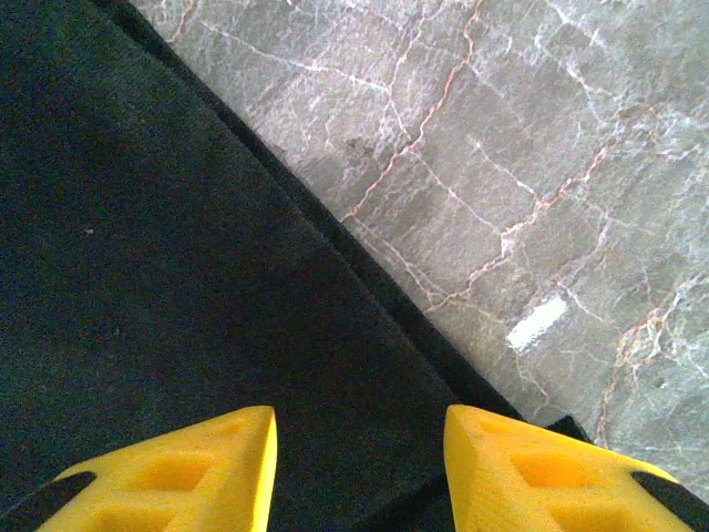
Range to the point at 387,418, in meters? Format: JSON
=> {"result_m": 0.101}
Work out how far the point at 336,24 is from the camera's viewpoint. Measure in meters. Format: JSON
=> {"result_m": 0.092}
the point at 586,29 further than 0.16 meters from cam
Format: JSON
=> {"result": false}
